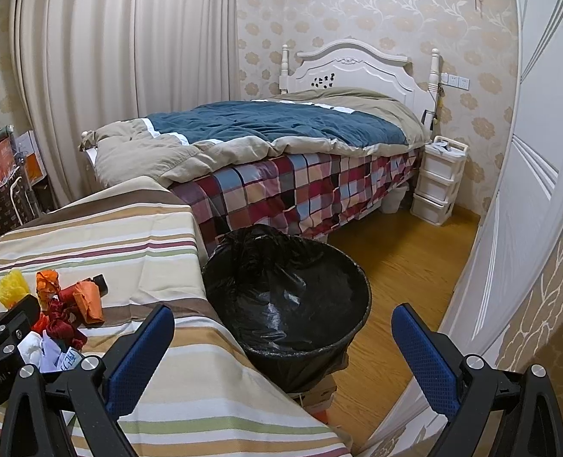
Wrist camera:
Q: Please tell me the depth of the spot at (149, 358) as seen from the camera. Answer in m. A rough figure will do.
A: It's roughly 0.08 metres from the lens.
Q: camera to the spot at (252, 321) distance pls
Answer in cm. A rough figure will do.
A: The depth is 46 centimetres.
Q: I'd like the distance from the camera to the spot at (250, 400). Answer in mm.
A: I'd say 210 millimetres.
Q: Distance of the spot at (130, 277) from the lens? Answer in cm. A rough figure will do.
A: Depth: 30 centimetres.
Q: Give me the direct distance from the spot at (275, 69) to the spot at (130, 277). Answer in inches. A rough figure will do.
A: Roughly 109 inches.
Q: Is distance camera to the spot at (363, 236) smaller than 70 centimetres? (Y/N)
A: N
